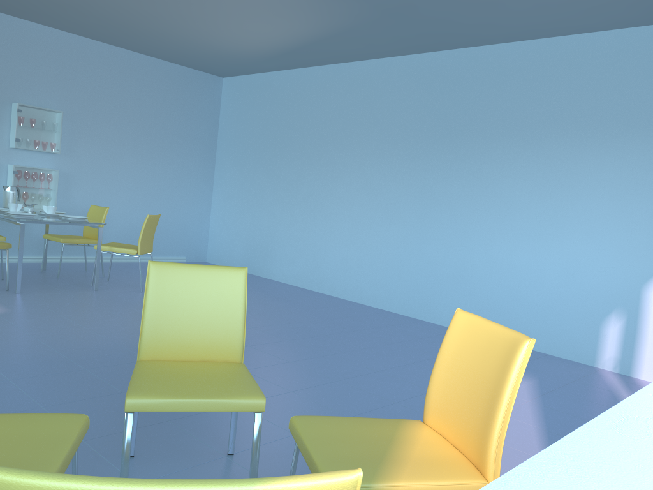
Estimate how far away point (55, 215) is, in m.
5.117
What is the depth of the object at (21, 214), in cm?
473.7
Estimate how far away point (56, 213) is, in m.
5.398
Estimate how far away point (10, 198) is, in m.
5.259
